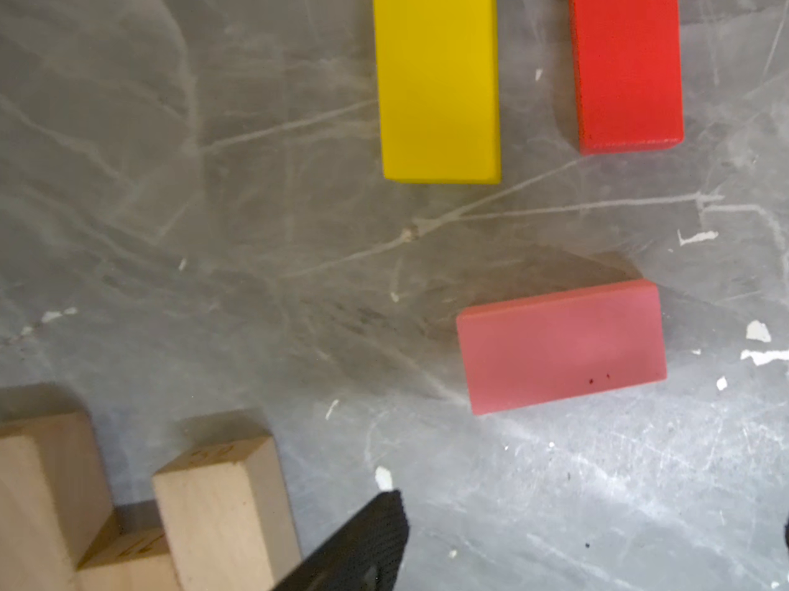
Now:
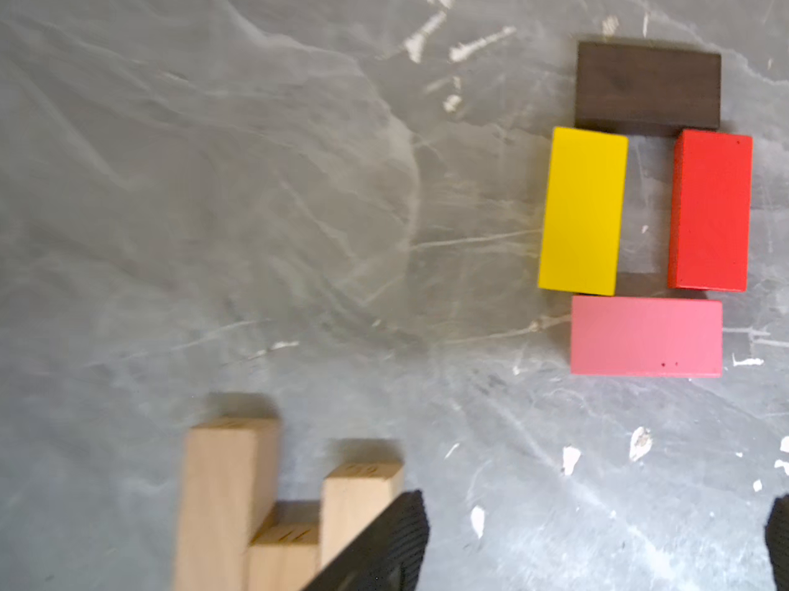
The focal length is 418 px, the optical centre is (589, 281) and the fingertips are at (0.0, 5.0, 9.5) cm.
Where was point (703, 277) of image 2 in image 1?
[623, 132]
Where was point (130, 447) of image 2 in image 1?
out of view
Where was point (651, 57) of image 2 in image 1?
out of view
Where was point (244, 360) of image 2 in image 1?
[6, 343]
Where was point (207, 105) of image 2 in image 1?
out of view
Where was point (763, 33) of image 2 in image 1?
out of view
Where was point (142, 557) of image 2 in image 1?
out of view
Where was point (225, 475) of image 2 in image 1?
[8, 496]
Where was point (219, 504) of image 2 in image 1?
[13, 531]
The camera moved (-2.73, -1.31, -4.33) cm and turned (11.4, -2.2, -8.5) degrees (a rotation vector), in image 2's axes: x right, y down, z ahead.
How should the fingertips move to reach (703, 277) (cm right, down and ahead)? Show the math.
In image 1: (623, 132)
Lens distortion: small, but non-square pixels can throw off triangulation
Estimated depth ≈ 16.7 cm
Right of the camera = (x − centre x) × depth ÷ focal length = (703 − 589) × 16.7 ÷ 418 = 4.6 cm
Down from the camera = (y − centre y) × depth ÷ focal length = (277 − 281) × 16.7 ÷ 418 = -0.2 cm
From the fingertips = (right, down, depth) − fingertips = (4.6, -0.2, 16.7) − (0.0, 5.0, 9.5) = (4.6, -5.2, 7.2) cm
Is that point where the fingertips would close? no
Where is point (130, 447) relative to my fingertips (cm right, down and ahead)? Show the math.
In image 1: out of view, so can't triangulate
Estimated depth ≈ 16.1 cm
Right of the camera ≈ -17.8 cm
Down from the camera ≈ 6.0 cm
From the fingertips = (right, down, depth) − fingertips = (-17.8, 6.0, 16.1) − (0.0, 5.0, 9.5) = (-17.8, 1.0, 6.6) cm
Is that point where the fingertips would close? no
